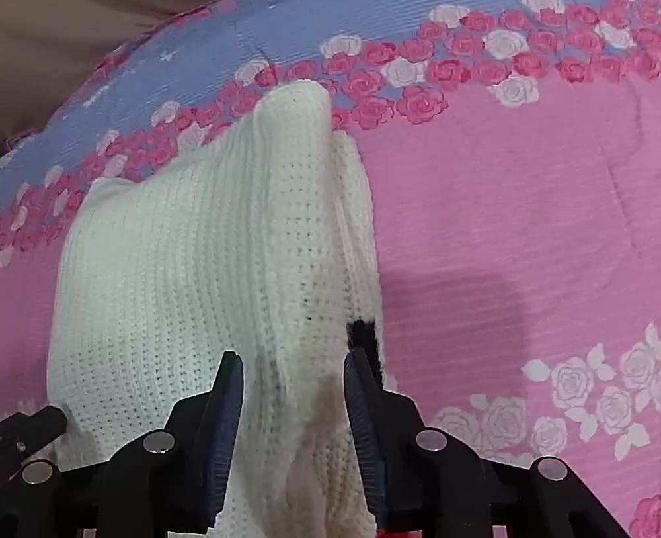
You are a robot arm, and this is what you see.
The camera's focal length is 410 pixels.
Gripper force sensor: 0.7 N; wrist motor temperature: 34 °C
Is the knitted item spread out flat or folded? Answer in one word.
Folded
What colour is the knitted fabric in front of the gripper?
The knitted fabric is white.
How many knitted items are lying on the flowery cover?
There is one knitted item on the cover.
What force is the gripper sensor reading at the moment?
The gripper force sensor reads 0.7 N.
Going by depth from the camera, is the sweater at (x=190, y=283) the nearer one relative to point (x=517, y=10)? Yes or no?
Yes
